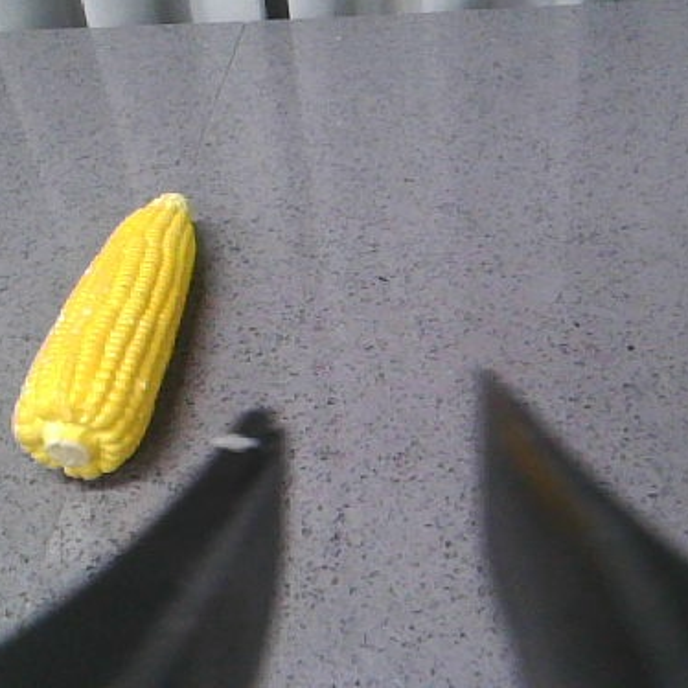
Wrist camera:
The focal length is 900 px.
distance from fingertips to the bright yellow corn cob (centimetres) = 25.8
